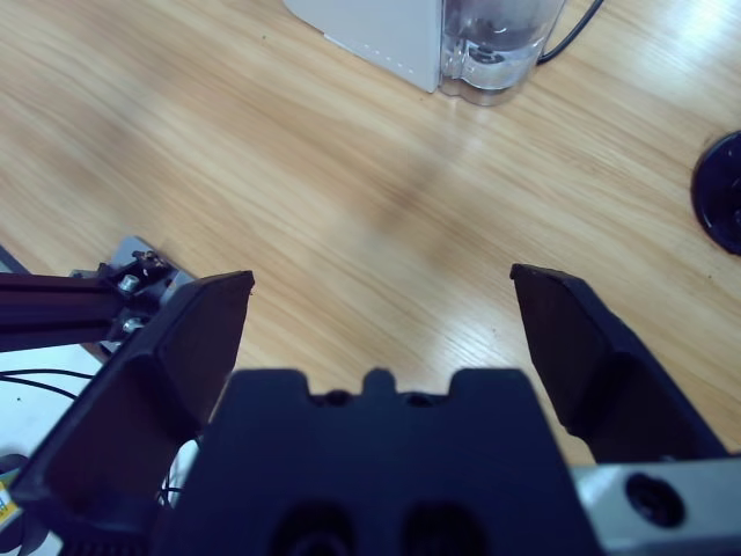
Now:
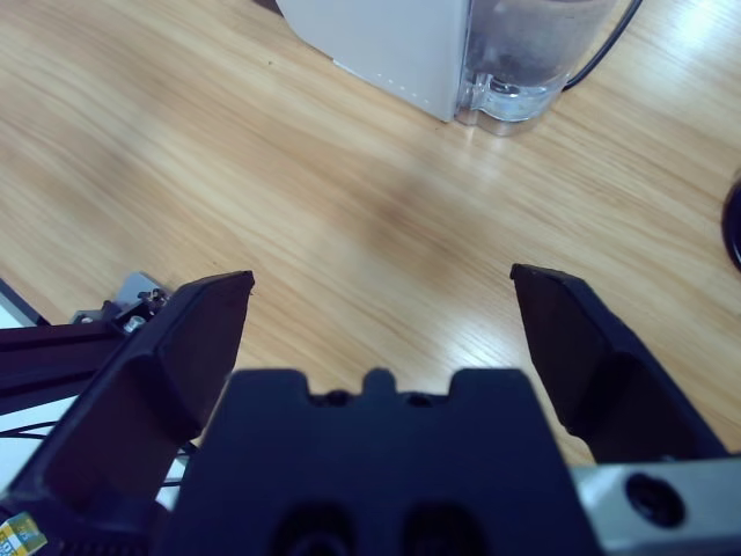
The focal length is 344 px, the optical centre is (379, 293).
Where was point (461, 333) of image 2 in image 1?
[443, 294]
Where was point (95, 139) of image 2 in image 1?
[95, 110]
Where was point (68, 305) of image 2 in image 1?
[65, 269]
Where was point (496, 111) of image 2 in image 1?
[476, 80]
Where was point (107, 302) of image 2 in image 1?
[102, 265]
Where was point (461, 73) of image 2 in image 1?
[441, 40]
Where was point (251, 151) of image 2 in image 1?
[245, 120]
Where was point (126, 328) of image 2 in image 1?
[120, 285]
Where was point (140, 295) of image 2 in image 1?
[134, 254]
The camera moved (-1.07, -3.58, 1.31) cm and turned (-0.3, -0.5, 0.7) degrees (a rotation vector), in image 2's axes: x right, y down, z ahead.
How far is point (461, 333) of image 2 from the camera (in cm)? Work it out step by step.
Same point in image 1: (443, 294)
Lens distortion: small
Corrected for the turn = (443, 294) rotated by (0.3, 0.5, -0.7) degrees = (446, 291)
Parallax in y = 291 − 333 = -42 px
Pixels from centre = 291 − 293 = -2 px
Depth = (focal length × move down − pixels from centre × move ahead) ÷ parallax = (344 × (-3.58) − (-2) × 1.31) ÷ (-42) = (-1231.52 − (-2.62)) ÷ (-42) = -1228.9 ÷ (-42) = 29.3 cm
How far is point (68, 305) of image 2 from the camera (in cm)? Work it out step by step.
Same point in image 1: (65, 269)
Lens distortion: small
Corrected for the turn = (65, 269) rotated by (0.3, 0.5, -0.7) degrees = (70, 271)
Parallax in y = 271 − 305 = -34 px
Pixels from centre = 271 − 293 = -22 px
Depth = (focal length × move down − pixels from centre × move ahead) ÷ parallax = (344 × (-3.58) − (-22) × 1.31) ÷ (-34) = (-1231.52 − (-28.82)) ÷ (-34) = -1202.7 ÷ (-34) = 35.4 cm
